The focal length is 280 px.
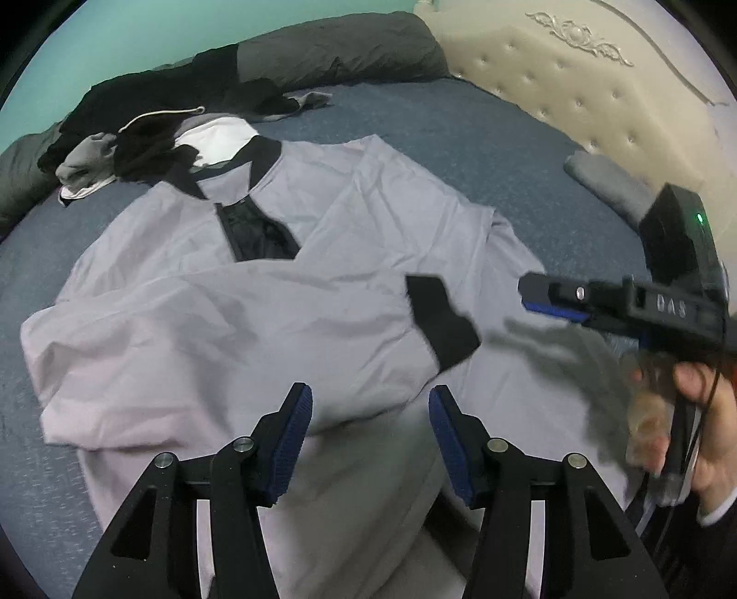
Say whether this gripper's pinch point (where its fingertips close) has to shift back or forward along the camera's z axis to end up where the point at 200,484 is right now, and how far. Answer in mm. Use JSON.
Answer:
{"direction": "back", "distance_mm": 71}

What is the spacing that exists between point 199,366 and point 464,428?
0.173m

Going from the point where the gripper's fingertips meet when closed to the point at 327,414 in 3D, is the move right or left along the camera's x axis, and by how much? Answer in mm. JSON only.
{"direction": "left", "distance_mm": 25}

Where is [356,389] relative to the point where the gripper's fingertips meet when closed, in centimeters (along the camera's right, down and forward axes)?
(-0.7, 1.4, 4.4)

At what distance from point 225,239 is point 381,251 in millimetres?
156

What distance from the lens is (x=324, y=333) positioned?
198 millimetres

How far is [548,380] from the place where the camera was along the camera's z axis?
198 millimetres

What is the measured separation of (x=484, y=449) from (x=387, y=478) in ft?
0.355

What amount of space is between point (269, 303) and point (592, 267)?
1.319 ft

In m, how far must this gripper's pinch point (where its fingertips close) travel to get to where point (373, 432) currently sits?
0.060

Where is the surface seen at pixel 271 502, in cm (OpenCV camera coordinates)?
(-2.6, 5.1, 6.1)

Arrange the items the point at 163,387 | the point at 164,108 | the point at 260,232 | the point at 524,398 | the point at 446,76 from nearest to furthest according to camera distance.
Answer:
1. the point at 163,387
2. the point at 524,398
3. the point at 260,232
4. the point at 164,108
5. the point at 446,76

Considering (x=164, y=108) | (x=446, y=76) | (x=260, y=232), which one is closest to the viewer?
(x=260, y=232)

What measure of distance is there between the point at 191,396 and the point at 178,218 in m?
0.221

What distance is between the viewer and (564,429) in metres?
0.174

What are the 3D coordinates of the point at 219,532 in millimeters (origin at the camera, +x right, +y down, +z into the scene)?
(-32, 48, 41)

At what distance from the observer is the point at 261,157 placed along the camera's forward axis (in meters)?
0.337

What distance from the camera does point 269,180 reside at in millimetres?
326

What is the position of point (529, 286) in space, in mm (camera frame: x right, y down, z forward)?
(99, -16, 154)

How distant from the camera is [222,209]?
28.3cm

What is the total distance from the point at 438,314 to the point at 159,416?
221 millimetres

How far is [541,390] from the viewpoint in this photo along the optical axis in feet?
0.634

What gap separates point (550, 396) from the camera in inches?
7.52

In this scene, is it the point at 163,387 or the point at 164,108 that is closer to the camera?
the point at 163,387

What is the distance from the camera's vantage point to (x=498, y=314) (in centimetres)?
22.6

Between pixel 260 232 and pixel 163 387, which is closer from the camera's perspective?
pixel 163 387

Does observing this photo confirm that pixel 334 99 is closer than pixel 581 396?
No
